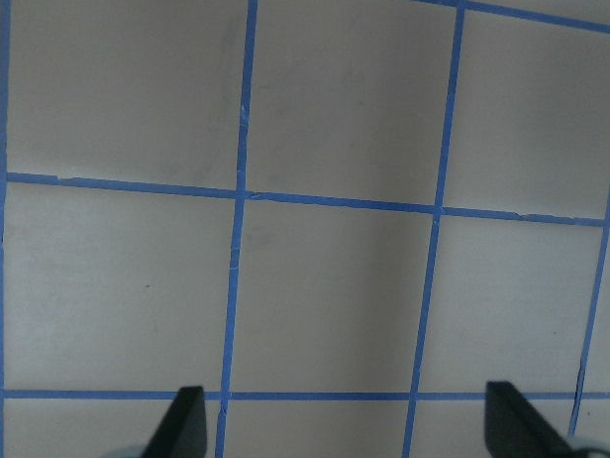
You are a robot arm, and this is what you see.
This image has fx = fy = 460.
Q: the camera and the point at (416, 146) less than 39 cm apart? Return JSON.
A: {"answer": false}
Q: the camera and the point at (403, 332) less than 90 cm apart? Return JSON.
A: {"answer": true}
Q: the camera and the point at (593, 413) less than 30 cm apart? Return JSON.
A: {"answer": false}
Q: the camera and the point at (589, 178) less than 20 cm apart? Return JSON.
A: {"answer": false}
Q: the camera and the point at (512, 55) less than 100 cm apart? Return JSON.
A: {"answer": true}
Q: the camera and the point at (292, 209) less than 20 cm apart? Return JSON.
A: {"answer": false}
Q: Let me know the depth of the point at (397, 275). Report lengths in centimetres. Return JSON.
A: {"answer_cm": 54.6}
